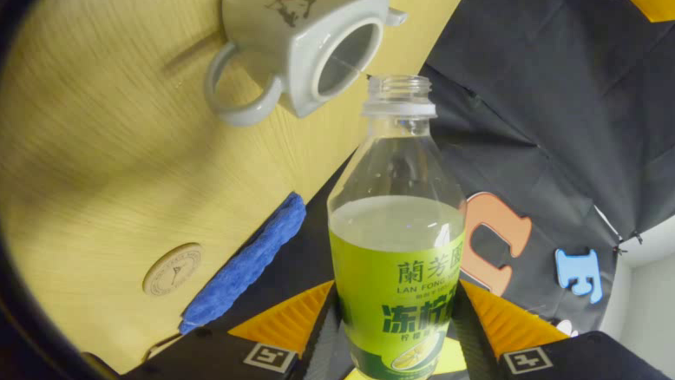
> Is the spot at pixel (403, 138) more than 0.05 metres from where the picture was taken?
Yes.
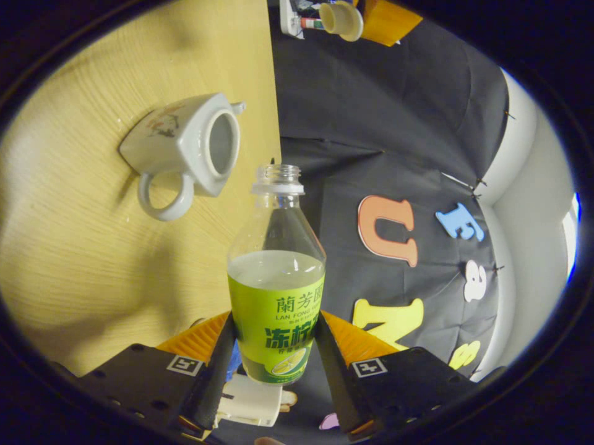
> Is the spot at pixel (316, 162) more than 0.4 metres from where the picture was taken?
Yes.
